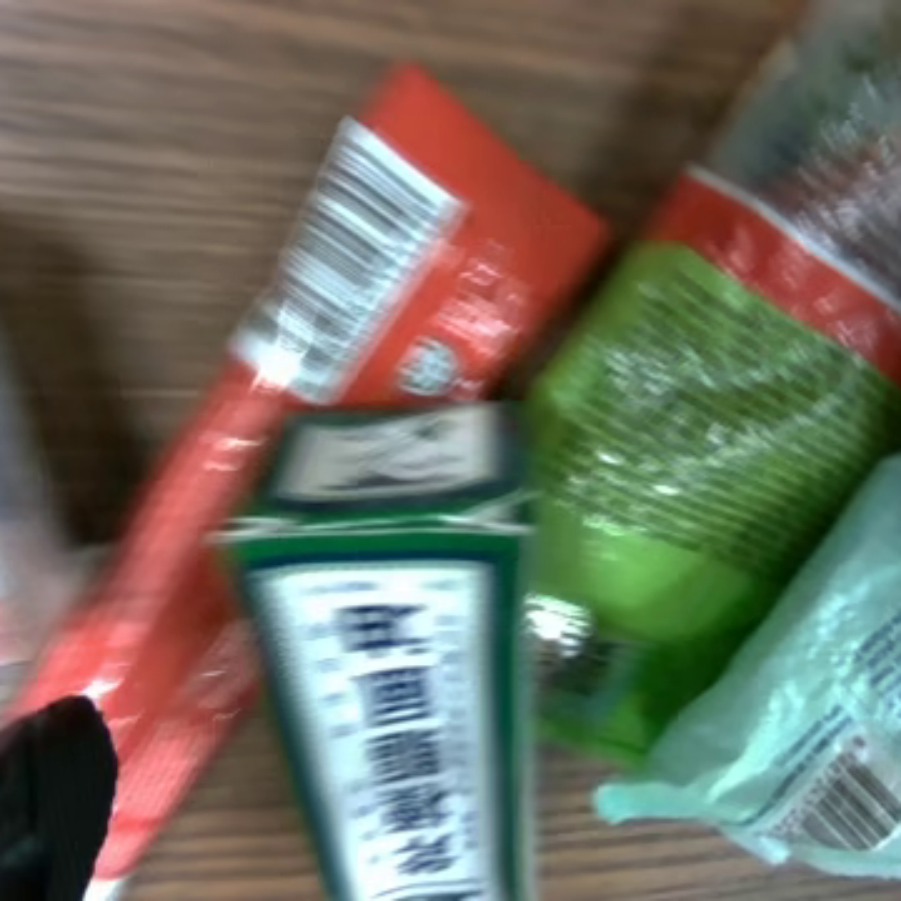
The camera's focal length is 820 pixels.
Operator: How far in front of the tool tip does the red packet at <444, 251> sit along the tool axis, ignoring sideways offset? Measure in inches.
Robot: 1.5 inches
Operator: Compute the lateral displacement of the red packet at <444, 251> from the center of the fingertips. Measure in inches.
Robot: left by 0.4 inches
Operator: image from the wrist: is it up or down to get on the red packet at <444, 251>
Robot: up
